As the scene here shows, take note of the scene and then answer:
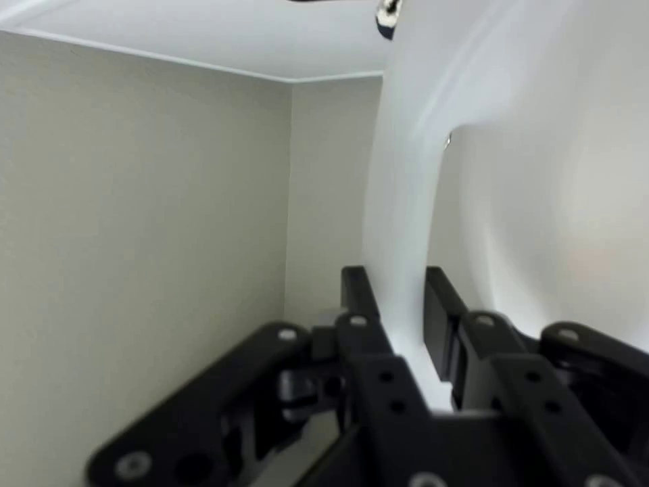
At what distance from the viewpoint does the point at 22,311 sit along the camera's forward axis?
0.872m

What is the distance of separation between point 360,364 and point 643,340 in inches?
5.80

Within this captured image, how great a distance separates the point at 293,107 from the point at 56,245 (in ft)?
2.348

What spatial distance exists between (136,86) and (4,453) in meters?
0.742

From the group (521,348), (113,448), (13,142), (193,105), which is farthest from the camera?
(193,105)

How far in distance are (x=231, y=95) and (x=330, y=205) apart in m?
0.379

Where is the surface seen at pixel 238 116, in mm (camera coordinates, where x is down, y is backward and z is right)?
(-309, -1200, -211)

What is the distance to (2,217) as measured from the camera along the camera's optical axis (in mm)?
819

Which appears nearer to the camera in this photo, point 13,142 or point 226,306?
point 13,142

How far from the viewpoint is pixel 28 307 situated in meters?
0.877

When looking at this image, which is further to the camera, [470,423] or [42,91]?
[42,91]

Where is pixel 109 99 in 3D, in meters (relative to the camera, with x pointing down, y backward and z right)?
(-0.276, -0.934, -0.414)

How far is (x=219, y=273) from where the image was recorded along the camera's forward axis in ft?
4.091

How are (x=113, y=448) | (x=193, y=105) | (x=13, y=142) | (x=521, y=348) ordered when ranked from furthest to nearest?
(x=193, y=105)
(x=13, y=142)
(x=521, y=348)
(x=113, y=448)

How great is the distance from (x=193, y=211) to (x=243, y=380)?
42.90 inches

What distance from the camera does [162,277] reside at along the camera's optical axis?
1112 mm

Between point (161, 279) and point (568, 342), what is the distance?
1.079m

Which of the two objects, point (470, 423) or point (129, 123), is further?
point (129, 123)

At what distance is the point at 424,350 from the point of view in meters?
0.163

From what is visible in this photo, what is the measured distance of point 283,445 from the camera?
117 millimetres

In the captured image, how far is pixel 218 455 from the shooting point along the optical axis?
84 mm

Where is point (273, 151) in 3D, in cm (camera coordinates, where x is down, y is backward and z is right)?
(-24.5, -132.1, -13.8)

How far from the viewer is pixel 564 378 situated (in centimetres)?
12.0
